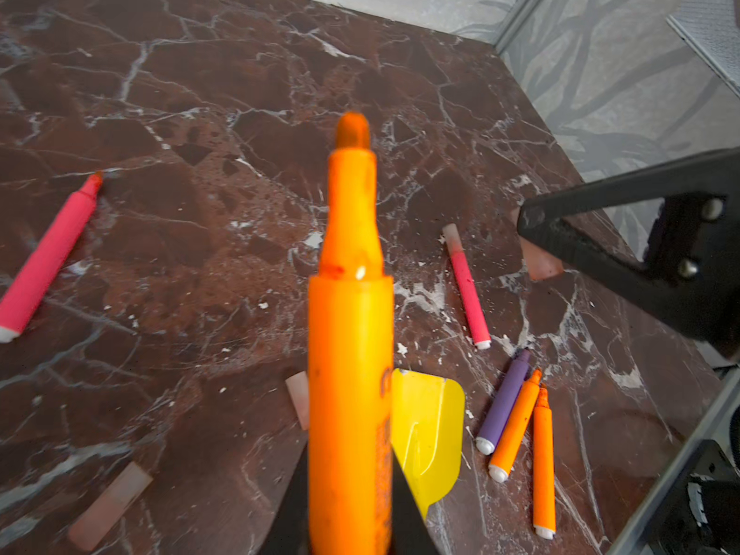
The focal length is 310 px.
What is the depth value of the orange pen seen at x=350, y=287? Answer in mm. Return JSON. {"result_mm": 49}
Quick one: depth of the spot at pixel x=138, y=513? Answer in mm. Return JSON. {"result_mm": 170}
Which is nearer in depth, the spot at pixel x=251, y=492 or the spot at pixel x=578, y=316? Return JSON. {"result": "spot at pixel x=251, y=492"}
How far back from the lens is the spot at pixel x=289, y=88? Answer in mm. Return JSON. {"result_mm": 363}
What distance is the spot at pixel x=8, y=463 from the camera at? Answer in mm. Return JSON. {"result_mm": 154}
